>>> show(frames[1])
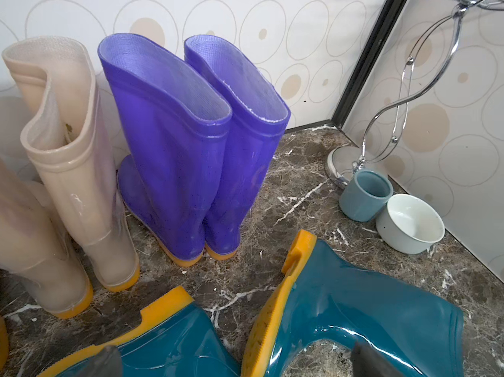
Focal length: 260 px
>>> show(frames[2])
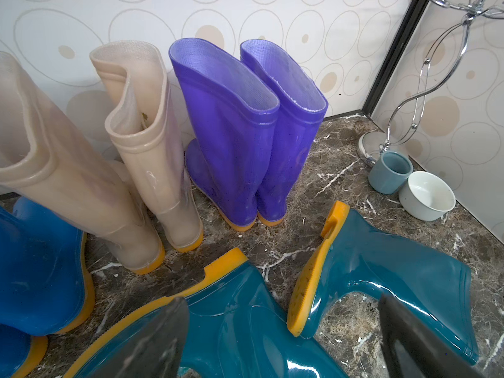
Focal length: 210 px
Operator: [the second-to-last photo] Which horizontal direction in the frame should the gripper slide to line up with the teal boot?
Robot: Right
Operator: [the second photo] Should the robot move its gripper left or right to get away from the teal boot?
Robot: Left
